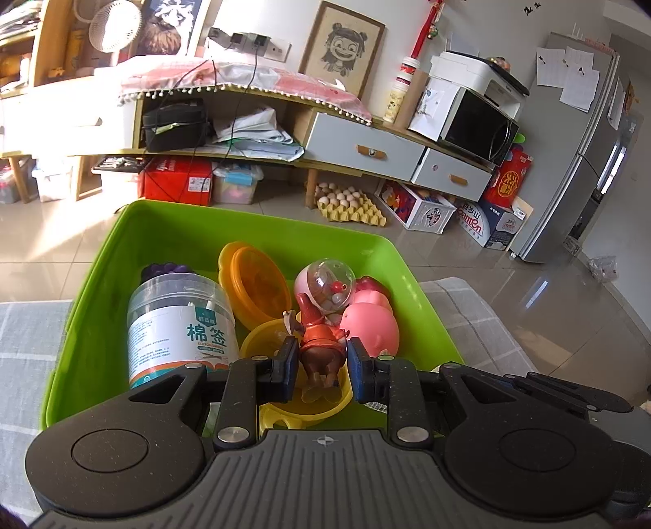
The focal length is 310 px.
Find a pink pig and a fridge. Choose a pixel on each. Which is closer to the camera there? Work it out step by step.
Pink pig: at (369, 320), depth ≈ 22.0 cm
Fridge: at (570, 144), depth ≈ 115.9 cm
Comparison: 22.0 < 115.9
Answer: pink pig
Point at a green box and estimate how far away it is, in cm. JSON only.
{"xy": [150, 232], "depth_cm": 23.2}
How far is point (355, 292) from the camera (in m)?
0.261
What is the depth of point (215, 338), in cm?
14.7
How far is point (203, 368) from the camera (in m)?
0.094
